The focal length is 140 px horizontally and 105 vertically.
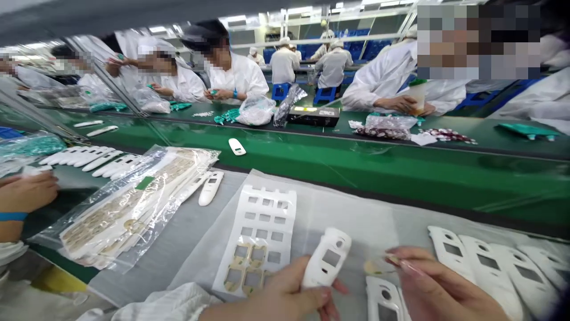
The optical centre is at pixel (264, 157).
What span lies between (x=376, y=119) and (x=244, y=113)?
0.548m

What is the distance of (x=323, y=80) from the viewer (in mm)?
2520

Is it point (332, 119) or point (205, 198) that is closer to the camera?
point (205, 198)

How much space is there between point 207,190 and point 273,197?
19.4 cm

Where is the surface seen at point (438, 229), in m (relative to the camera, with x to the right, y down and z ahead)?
(0.348, 0.191, 0.278)

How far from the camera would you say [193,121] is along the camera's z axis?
826mm

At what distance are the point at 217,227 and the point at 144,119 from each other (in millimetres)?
1080

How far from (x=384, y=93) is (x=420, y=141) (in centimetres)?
46.4

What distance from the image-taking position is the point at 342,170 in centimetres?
77.3

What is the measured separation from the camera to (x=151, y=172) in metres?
0.455

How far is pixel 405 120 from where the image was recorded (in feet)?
1.707

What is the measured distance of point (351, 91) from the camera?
805 millimetres

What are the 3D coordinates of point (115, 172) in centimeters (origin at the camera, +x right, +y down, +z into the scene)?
(-50.2, 6.2, 46.1)

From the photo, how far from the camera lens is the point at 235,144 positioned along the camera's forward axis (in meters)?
0.572

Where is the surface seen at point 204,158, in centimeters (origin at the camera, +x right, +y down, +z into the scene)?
(-20.7, 0.0, 47.0)

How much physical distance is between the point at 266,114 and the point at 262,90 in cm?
37.7

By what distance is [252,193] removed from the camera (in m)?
0.307

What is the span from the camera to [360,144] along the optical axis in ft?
2.057

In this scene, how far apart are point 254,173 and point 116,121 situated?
1.527 m
